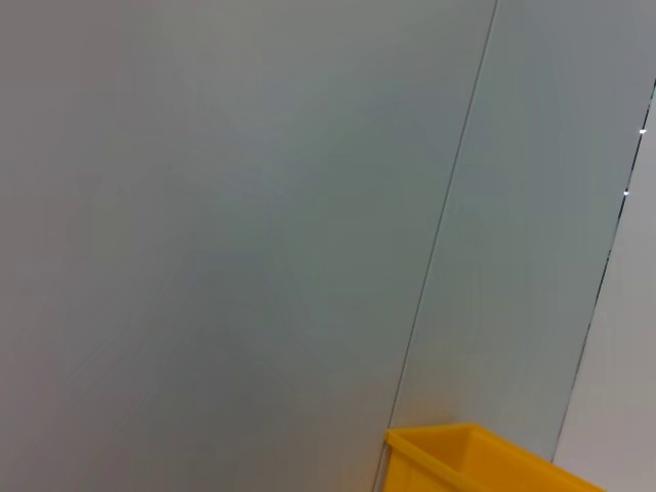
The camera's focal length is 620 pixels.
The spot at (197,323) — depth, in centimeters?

Around 42.4 centimeters.

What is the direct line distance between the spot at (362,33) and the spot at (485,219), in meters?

Around 0.242 meters.

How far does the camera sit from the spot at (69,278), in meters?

Around 0.365 meters.

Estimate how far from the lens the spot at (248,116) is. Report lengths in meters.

Around 0.415 meters.

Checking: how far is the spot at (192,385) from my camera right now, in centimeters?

Around 43.2 centimeters.

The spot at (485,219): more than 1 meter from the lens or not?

No.

